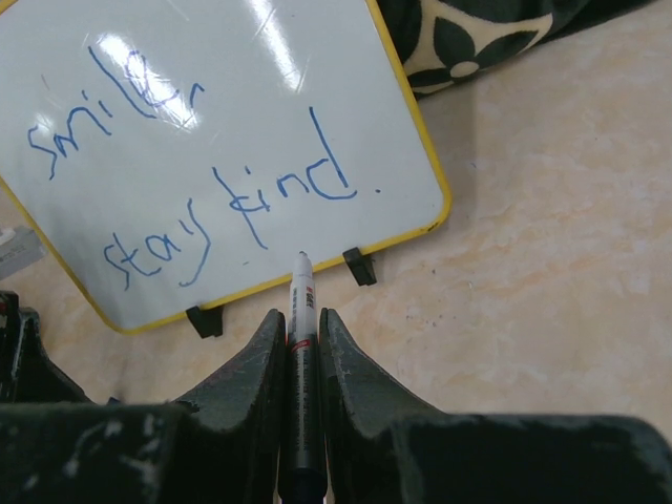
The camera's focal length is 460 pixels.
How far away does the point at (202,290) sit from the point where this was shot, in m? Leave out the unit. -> 0.403
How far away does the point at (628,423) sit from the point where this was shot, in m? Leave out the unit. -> 0.035
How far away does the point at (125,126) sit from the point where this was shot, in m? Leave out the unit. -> 0.346
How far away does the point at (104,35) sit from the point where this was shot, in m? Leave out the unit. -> 0.317
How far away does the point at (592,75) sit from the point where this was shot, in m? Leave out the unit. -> 0.376
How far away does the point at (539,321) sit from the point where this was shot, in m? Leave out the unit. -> 0.318
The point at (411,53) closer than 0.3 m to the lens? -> no
